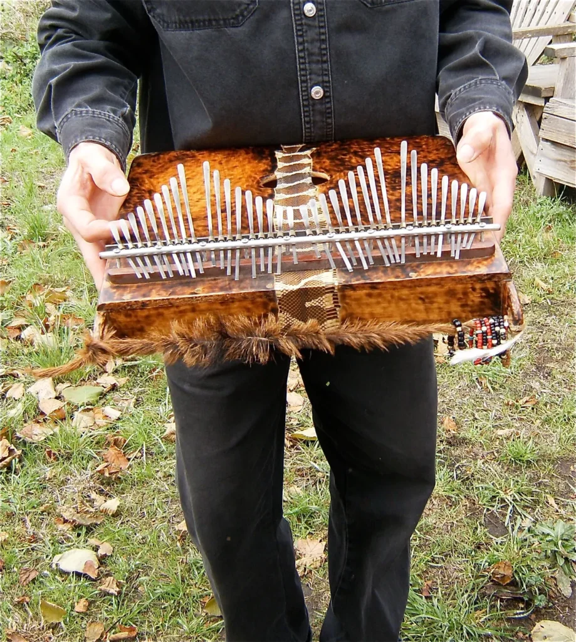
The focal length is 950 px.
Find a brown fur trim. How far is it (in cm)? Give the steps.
Location: (243, 342)
Endpoints: (28, 371), (452, 326)
Span in pixels = sqrt((452 - 28)^2 + (371 - 326)^2) = 426 px
Physical span ≈ 50.2 cm
Distance = focal length * physical span / span in pixels = 950 * 50.2 / 426 = 111.9 cm
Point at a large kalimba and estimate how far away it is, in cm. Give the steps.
Location: (298, 251)
Endpoints: (108, 268), (494, 239)
Span in pixels = sqrt((494 - 108)^2 + (268 - 239)^2) = 387 px
Physical span ≈ 45.9 cm
Distance = focal length * physical span / span in pixels = 950 * 45.9 / 387 = 112.7 cm
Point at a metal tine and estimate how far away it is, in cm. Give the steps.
Location: (402, 195)
Endpoints: (402, 140), (402, 263)
Span in pixels = 263 - 140 = 123 px
Physical span ≈ 15.4 cm
Distance = focal length * physical span / span in pixels = 950 * 15.4 / 123 = 118.9 cm
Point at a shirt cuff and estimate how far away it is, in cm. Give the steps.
Location: (94, 132)
Endpoints: (57, 124), (131, 140)
Span in pixels = sqrt((131 - 57)^2 + (140 - 124)^2) = 76 px
Physical span ≈ 9.8 cm
Distance = focal length * physical span / span in pixels = 950 * 9.8 / 76 = 122.5 cm
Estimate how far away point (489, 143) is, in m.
1.188
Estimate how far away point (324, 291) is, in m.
1.116
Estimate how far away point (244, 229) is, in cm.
117.6
